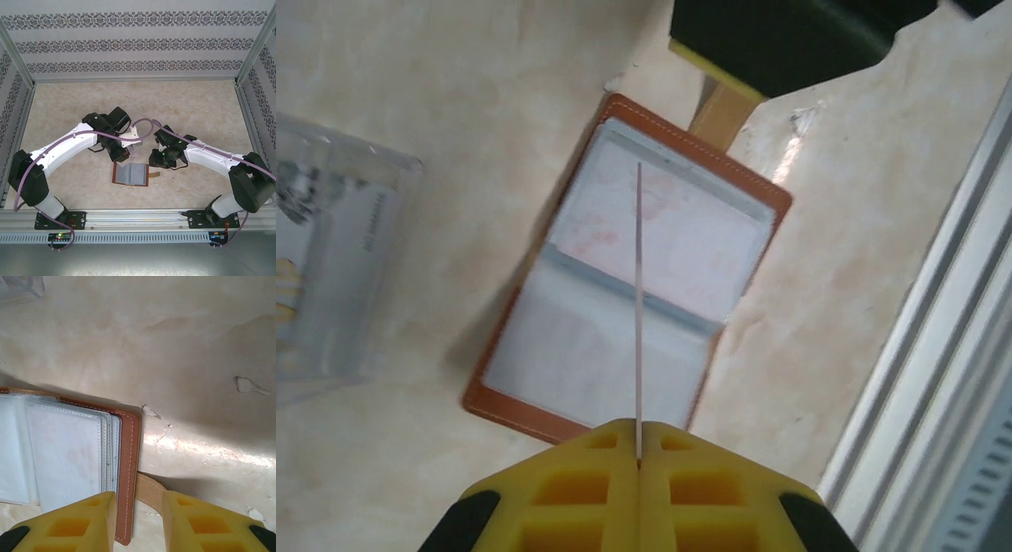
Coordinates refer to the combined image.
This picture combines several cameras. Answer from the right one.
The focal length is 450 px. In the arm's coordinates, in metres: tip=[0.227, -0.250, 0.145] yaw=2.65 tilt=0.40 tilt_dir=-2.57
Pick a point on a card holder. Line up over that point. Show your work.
Card holder: pixel (679, 241)
Going straight down, the gripper lands at: (589, 328)
Offset right in the picture ≈ 0.043 m
Offset up in the picture ≈ 0.039 m
Picture right, in the arm's axes = (cos(yaw), sin(yaw)) = (cos(2.65), sin(2.65)) = (-0.882, 0.472)
Picture up, in the arm's axes = (-sin(yaw), cos(yaw)) = (-0.472, -0.882)
Move = offset right * picture right + offset up * picture up = 0.043 * (-0.882, 0.472) + 0.039 * (-0.472, -0.882) = (-0.056, -0.014) m
New position = tip + move = (0.227, -0.250) + (-0.056, -0.014) = (0.171, -0.264) m
Length of the move = sqrt((-0.056)^2 + (-0.014)^2) = 0.058 m
Lined up already (within 0.02 m)? 0.058 >= 0.02, so no
